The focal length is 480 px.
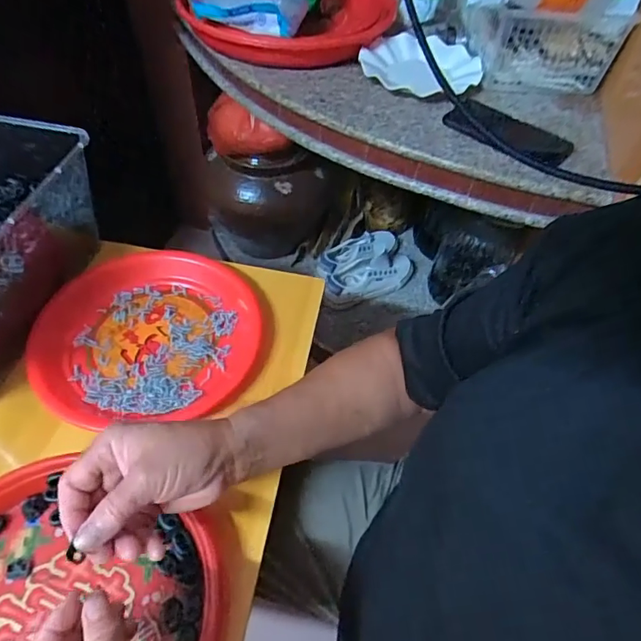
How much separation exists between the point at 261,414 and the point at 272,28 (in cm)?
59.2

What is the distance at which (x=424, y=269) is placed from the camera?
1246 mm

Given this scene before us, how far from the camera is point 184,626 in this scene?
36.1cm

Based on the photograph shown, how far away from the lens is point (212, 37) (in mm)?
714

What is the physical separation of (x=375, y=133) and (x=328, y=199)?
0.458 meters

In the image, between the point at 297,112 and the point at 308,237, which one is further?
the point at 308,237

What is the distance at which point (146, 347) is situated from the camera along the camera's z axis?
0.514m

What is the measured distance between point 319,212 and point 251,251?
0.644ft

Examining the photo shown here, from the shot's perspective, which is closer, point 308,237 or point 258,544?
point 258,544

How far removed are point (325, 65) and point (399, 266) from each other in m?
0.519

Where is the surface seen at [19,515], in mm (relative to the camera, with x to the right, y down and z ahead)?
(-252, 163, 401)

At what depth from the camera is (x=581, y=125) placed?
69.6 centimetres

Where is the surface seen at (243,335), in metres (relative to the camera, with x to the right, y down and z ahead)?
(-0.086, 0.017, 0.530)

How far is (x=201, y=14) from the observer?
0.694m

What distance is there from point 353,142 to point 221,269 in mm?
260

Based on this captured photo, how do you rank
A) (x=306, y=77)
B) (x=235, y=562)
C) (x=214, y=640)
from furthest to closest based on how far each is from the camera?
1. (x=306, y=77)
2. (x=235, y=562)
3. (x=214, y=640)

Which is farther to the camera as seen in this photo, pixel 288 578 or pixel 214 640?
pixel 288 578

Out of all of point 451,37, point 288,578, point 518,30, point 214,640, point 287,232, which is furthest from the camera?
point 287,232

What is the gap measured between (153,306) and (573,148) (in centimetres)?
59.2

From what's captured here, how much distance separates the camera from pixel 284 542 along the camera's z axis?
46.7cm

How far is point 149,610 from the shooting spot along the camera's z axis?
36.6 centimetres

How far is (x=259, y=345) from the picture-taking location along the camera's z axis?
52.2 centimetres

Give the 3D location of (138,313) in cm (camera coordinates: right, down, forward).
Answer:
(-20.5, -0.8, 54.0)
